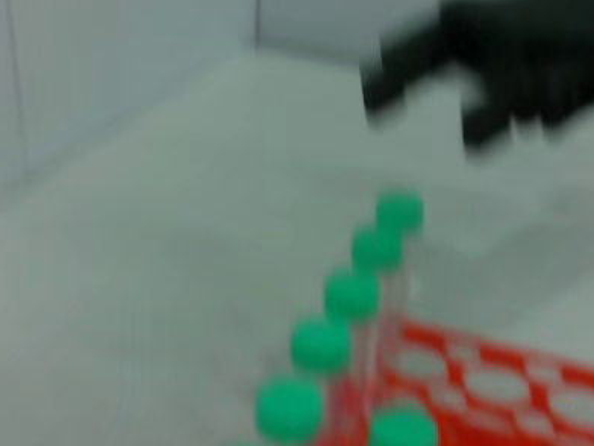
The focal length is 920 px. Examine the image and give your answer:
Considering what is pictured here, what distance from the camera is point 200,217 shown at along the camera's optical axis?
601mm

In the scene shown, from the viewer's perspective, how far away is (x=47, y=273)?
0.53 meters

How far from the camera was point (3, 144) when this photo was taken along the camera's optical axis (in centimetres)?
62.7

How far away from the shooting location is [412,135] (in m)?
0.75

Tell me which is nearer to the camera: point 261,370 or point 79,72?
point 261,370

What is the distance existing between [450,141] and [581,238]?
0.525 ft

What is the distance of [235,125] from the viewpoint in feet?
2.42

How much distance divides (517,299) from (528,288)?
0.02 m

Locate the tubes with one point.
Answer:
[320, 348]

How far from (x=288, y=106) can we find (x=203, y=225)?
22.0cm

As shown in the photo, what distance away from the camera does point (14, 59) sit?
2.028ft

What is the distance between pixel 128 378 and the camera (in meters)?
0.45

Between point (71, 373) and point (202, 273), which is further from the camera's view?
point (202, 273)

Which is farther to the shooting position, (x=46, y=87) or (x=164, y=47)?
(x=164, y=47)

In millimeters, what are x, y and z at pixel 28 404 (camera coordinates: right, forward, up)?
(-126, 428, -85)

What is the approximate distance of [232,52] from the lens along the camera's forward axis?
89.3 centimetres

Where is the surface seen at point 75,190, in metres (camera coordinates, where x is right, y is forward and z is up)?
(-0.148, 0.618, 0.022)

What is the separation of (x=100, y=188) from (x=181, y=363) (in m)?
0.20
